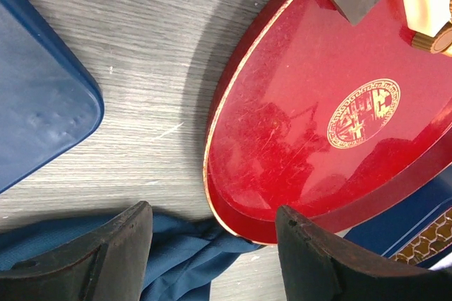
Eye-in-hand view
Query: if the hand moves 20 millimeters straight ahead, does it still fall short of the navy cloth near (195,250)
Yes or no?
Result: Yes.
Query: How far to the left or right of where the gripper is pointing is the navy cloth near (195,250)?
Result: About 17 millimeters to the left.
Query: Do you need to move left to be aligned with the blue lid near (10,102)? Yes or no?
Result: Yes.
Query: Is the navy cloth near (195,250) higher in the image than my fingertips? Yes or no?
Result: No.
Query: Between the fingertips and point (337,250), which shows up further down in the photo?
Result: Point (337,250) is further down in the photo.
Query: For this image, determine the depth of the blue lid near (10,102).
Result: About 151 millimeters.
